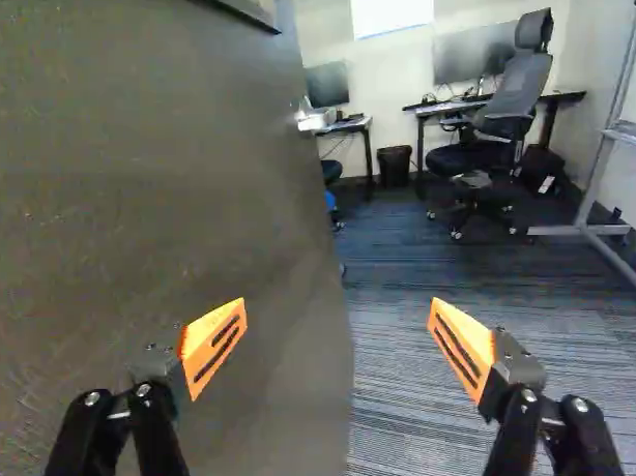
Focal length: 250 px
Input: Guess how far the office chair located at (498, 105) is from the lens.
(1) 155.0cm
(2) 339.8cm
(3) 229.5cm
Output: (1) 155.0cm
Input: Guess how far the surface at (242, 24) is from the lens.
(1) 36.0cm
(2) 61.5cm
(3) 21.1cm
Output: (1) 36.0cm
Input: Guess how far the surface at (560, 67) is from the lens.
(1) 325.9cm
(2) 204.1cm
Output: (2) 204.1cm
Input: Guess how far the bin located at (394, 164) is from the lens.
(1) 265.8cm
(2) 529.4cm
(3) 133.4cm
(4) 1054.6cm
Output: (1) 265.8cm
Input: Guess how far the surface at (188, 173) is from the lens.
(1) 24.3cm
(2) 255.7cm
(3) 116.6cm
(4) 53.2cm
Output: (1) 24.3cm
